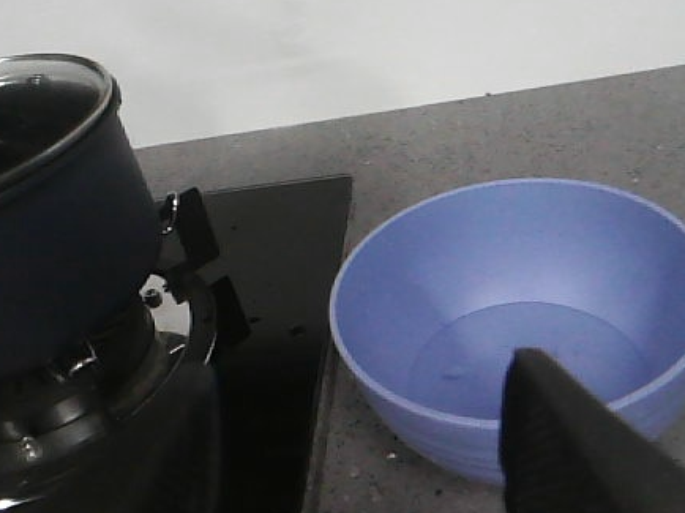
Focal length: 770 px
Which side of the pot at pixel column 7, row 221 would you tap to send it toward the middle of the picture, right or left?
left
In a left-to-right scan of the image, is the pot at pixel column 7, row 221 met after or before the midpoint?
before
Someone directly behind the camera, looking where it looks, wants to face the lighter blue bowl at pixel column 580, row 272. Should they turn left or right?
right
